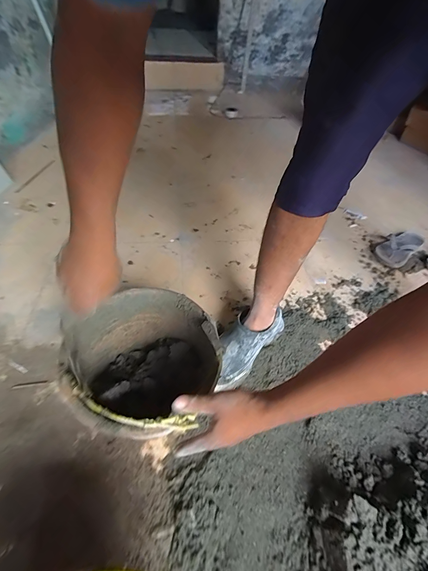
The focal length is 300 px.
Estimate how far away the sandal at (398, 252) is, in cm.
107.2
